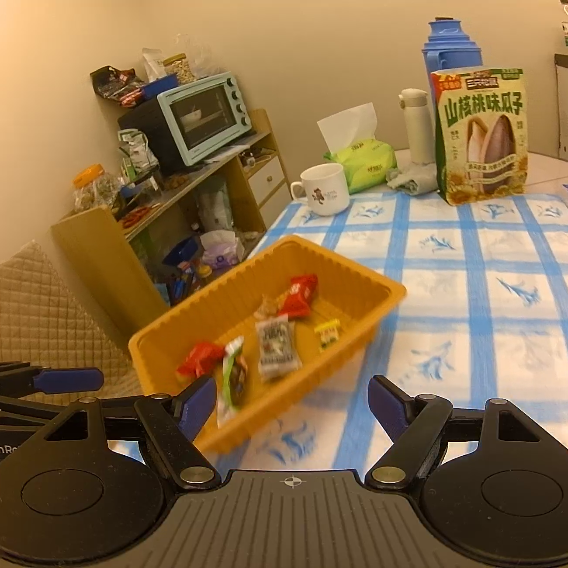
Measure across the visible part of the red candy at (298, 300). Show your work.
Actual span ≈ 6.4 cm
Edge pixels: (291, 319), (308, 274)
Span in the image = √((308 − 291)² + (319 − 274)²) = 48 px
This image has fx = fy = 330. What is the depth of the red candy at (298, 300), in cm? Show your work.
Distance from the camera = focal length × actual span ÷ span in the image = 330 × 6.4 ÷ 48 = 44.0 cm
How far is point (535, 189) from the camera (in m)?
0.499
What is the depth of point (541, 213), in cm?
43.7
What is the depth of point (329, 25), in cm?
88.1
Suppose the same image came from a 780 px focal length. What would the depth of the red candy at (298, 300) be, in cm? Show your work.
Distance from the camera = focal length × actual span ÷ span in the image = 780 × 6.4 ÷ 48 = 104.0 cm
